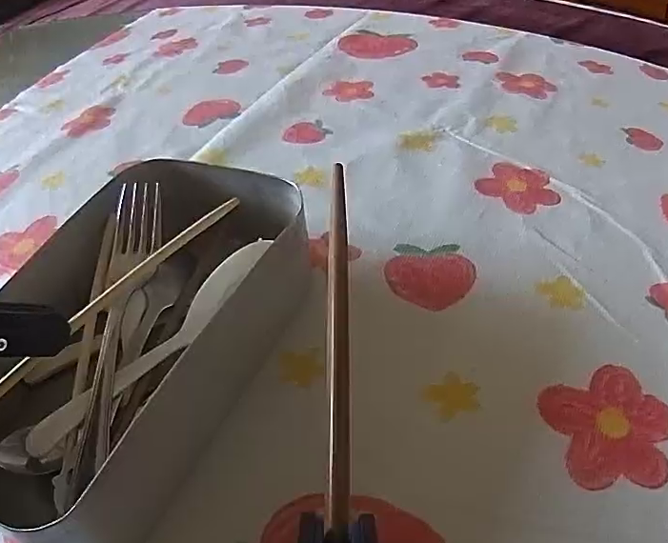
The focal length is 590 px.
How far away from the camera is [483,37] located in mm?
587

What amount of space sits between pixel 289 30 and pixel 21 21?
117.8 cm

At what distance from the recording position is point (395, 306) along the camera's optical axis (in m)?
0.30

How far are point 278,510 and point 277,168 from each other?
0.25 m

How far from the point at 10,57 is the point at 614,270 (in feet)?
2.80

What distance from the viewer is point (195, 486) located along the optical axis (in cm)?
23.6

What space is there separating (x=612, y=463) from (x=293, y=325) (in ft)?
0.55

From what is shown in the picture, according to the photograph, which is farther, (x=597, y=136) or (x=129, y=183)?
(x=597, y=136)

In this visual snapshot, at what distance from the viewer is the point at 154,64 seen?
0.60 meters

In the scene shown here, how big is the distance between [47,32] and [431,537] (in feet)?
3.08

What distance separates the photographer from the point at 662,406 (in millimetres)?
246

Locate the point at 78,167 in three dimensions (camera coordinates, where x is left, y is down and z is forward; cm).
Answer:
(20.9, -9.4, 45.2)

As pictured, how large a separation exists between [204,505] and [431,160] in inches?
10.88

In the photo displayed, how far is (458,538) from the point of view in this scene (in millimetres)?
210

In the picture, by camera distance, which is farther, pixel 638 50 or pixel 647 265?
pixel 638 50

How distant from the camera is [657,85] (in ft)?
1.66

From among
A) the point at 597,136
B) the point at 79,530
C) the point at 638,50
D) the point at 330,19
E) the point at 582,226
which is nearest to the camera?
the point at 79,530

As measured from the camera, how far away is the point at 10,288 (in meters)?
0.27

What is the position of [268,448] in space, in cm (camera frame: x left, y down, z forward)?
(2.9, 7.7, 24.7)

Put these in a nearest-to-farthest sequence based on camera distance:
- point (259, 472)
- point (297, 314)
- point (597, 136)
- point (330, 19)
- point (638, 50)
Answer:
point (259, 472) < point (297, 314) < point (597, 136) < point (330, 19) < point (638, 50)

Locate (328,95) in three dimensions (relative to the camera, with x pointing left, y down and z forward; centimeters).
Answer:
(0.5, -15.2, 48.9)

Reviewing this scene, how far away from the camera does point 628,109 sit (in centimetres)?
46.3

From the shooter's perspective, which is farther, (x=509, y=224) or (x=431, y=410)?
(x=509, y=224)
